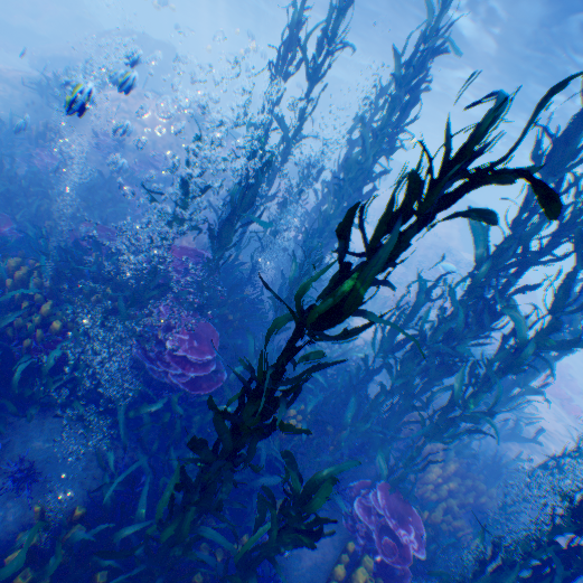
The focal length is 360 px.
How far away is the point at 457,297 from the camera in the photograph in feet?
69.7

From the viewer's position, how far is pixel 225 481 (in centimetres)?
328

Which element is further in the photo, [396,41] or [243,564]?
[396,41]

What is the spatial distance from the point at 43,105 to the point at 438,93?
98.5 feet

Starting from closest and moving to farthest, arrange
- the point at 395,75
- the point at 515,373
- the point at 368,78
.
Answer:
the point at 515,373, the point at 395,75, the point at 368,78

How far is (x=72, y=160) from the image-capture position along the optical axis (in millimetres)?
11896

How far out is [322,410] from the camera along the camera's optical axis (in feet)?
26.5

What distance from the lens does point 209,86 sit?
3894 centimetres

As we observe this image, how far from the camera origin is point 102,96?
14.6 m

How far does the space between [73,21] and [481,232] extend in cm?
3967

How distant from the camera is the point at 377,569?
5862mm

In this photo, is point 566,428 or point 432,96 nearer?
point 566,428

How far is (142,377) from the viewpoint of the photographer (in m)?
6.24

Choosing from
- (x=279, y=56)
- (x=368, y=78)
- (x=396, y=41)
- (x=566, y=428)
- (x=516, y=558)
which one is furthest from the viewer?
(x=368, y=78)

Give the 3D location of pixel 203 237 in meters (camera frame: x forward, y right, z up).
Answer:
(10.58, -2.70, 1.64)

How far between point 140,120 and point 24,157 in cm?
464

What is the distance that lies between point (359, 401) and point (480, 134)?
702cm

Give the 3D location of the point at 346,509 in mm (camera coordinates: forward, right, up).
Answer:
(6319, 897, -3680)

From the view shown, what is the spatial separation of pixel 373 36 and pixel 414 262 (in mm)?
16498

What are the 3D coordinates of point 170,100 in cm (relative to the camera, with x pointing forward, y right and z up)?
(1845, -656, 1034)

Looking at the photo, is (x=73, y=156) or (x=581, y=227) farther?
(x=73, y=156)

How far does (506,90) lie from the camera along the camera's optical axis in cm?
2255

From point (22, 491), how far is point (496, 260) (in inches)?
290
